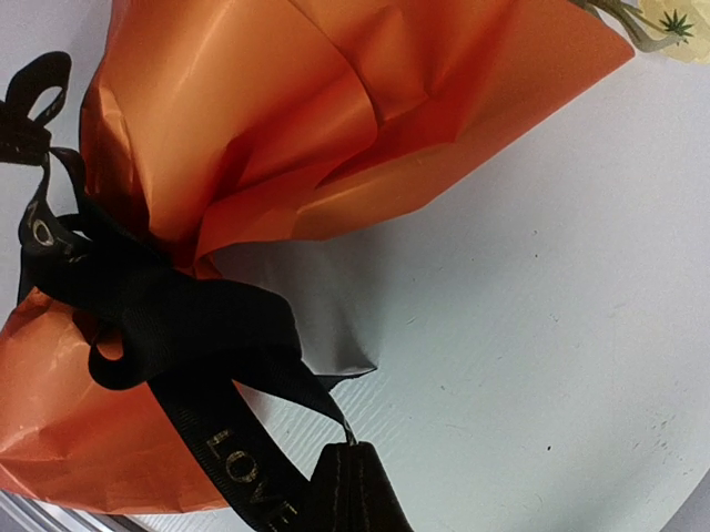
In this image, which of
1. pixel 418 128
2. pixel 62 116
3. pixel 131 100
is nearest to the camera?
pixel 131 100

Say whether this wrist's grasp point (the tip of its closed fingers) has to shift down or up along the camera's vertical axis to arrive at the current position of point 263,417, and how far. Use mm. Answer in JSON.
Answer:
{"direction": "down", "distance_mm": 32}

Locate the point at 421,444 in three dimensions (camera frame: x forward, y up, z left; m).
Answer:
(0.206, -0.105, -0.043)

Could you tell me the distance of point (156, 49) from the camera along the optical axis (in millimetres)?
84

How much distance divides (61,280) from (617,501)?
401mm

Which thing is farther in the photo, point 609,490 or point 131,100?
point 609,490

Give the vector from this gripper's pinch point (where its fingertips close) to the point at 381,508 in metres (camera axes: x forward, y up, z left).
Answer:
(-0.029, 0.003, -0.004)

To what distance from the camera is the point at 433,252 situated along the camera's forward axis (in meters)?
0.192

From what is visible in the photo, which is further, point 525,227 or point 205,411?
point 525,227

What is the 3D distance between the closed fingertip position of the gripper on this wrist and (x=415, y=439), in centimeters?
12.7

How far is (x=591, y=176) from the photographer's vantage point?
192mm

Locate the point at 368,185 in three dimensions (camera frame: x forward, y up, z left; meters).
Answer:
(0.112, 0.024, -0.007)

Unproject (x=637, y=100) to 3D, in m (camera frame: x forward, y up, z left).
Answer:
(0.188, 0.111, -0.194)

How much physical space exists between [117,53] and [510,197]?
18.9cm

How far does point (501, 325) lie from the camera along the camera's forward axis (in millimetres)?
199

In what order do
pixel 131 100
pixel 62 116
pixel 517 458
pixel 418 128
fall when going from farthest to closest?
pixel 517 458 → pixel 62 116 → pixel 418 128 → pixel 131 100

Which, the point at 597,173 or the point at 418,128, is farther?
the point at 597,173

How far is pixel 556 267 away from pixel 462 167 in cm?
12.3

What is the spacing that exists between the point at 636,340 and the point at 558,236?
104 millimetres

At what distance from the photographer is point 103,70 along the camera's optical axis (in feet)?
0.295

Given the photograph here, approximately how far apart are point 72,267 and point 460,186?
0.577 feet

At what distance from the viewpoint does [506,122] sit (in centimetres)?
10.5

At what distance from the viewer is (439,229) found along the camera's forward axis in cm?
19.1

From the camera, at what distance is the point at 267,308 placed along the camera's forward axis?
0.111 meters

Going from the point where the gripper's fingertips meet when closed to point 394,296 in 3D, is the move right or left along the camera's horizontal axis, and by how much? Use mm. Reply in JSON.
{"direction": "right", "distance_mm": 22}

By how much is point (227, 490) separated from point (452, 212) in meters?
0.160

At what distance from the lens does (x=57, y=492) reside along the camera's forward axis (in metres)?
0.127
